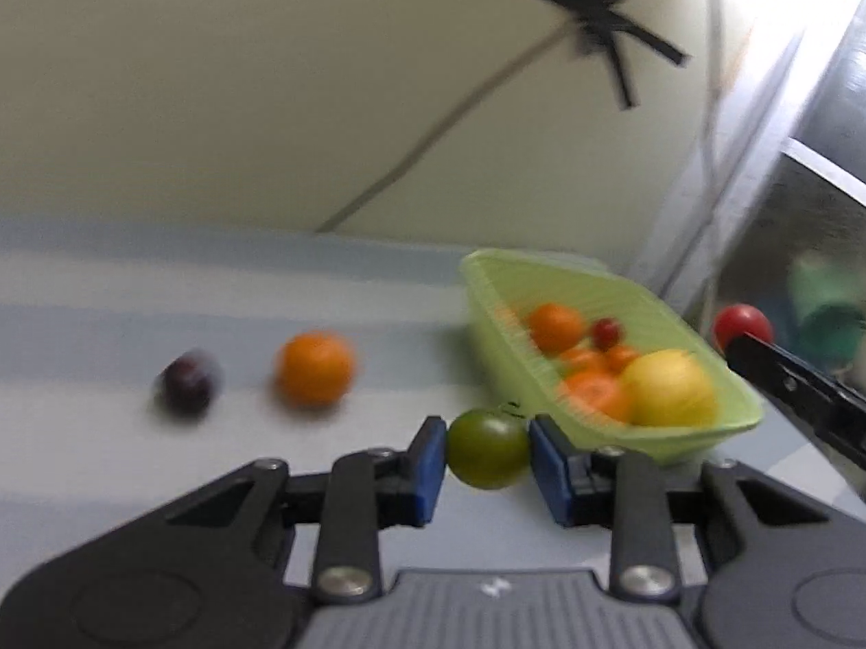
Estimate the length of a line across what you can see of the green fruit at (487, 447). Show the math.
Physical size ≈ 2.2 cm
Edges: (487, 409), (487, 489)
Size in the image = 489 - 409 = 80 px
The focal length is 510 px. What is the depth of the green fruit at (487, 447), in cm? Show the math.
Depth = focal length × physical size / size in the image = 510 × 2.2 / 80 = 14.0 cm
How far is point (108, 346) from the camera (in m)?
0.205
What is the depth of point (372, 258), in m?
0.409
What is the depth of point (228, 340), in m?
0.254
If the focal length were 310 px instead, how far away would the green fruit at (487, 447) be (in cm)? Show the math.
Depth = focal length × physical size / size in the image = 310 × 2.2 / 80 = 8.5 cm
